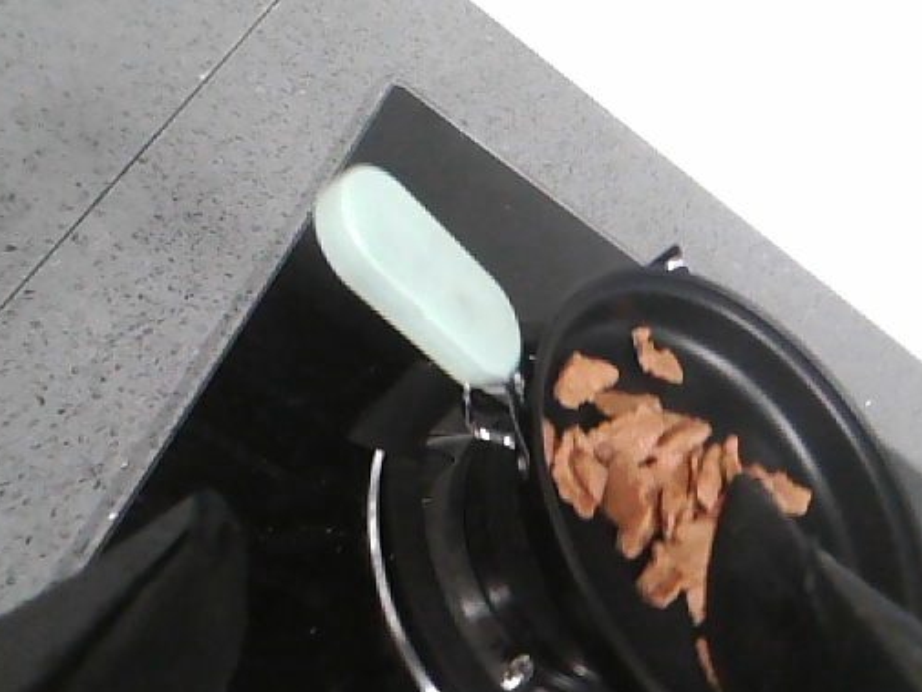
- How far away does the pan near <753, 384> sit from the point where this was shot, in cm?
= 34.8
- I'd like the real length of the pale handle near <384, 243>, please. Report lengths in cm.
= 6.5
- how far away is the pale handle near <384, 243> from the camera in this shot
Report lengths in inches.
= 7.9
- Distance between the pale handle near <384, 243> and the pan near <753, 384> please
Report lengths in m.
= 0.195
